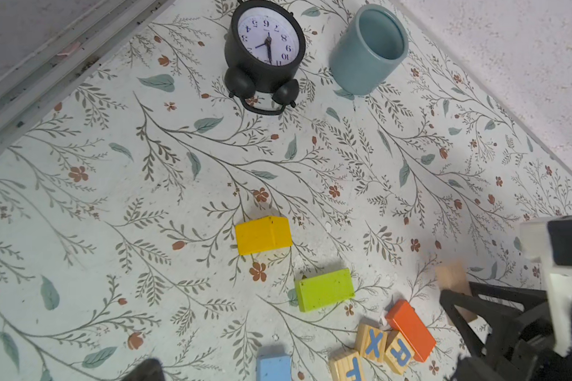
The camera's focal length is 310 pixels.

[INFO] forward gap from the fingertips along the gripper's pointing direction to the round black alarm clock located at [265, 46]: 32 cm
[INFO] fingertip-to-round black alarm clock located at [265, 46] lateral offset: left 5 cm
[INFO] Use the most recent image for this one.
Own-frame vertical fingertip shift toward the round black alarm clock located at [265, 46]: up
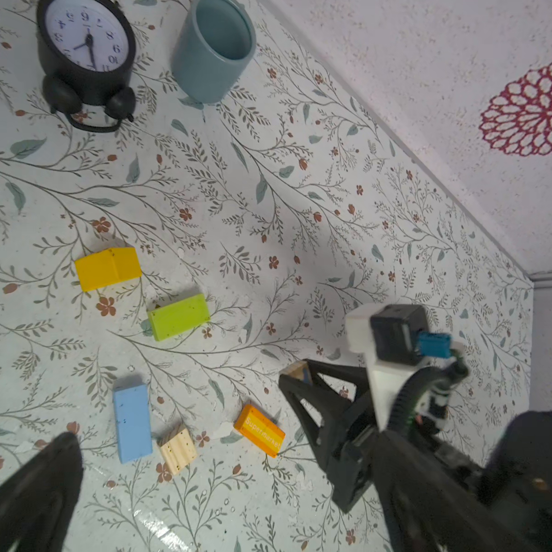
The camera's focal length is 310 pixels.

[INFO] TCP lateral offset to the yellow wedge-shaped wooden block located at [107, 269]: left 11 cm
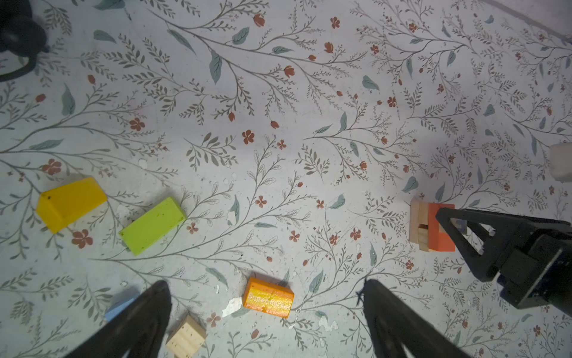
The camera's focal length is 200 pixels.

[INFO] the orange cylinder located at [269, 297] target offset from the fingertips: right 0 cm; down 14 cm; forward 9 cm
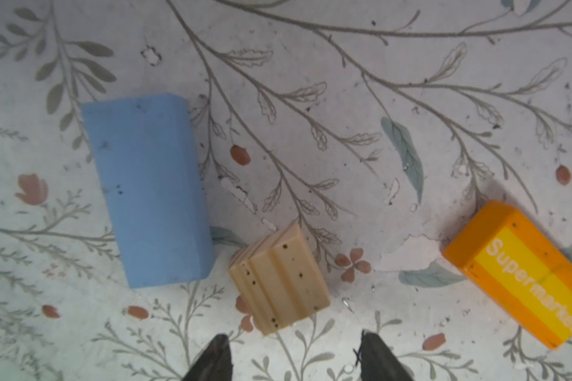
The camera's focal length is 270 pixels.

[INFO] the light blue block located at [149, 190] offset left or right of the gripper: left 5 cm
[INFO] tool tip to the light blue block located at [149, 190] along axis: 2 cm
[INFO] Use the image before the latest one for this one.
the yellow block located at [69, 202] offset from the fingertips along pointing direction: 10 cm
